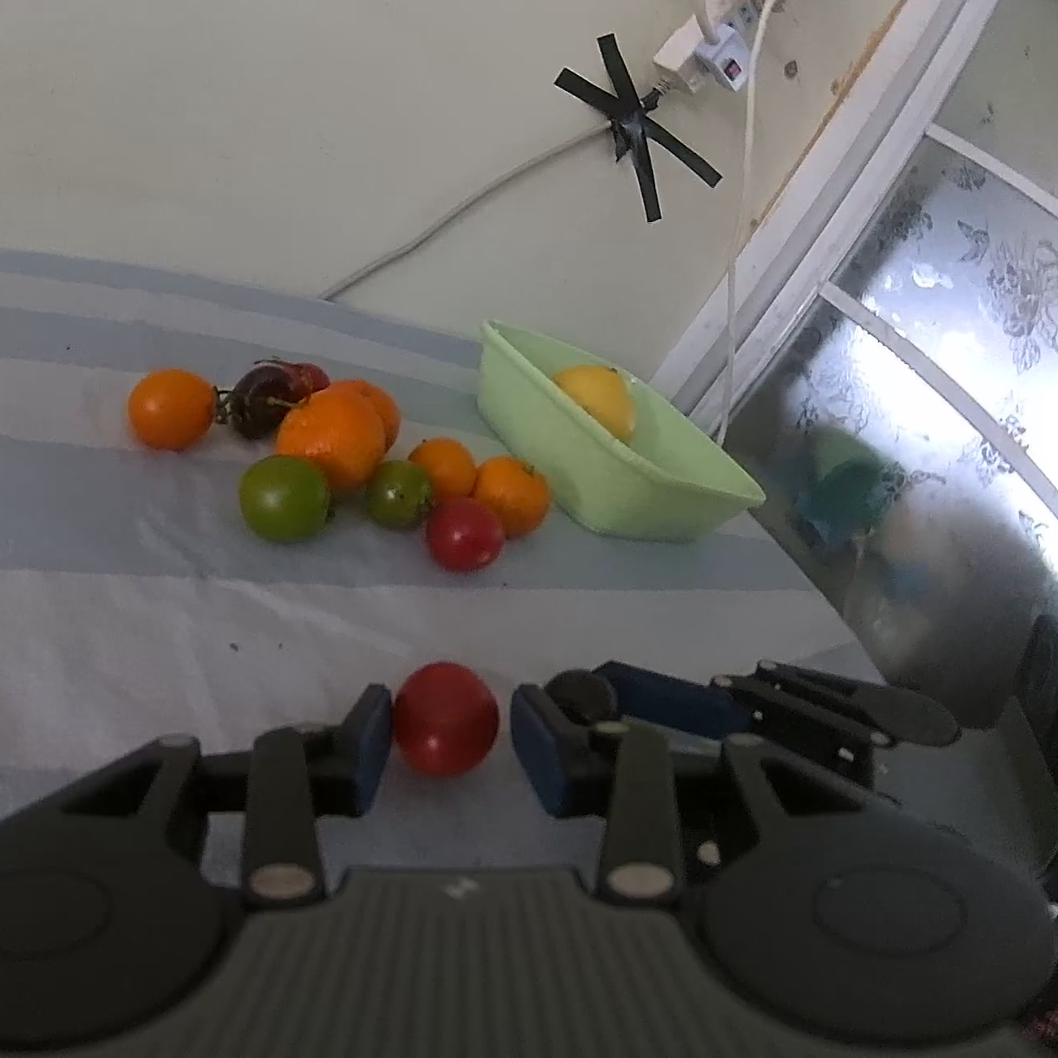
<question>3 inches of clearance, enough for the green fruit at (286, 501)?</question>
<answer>Yes.</answer>
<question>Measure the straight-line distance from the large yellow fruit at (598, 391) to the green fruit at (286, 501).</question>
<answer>Around 9.0 inches.</answer>
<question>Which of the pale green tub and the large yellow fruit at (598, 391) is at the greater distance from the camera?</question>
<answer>The large yellow fruit.</answer>
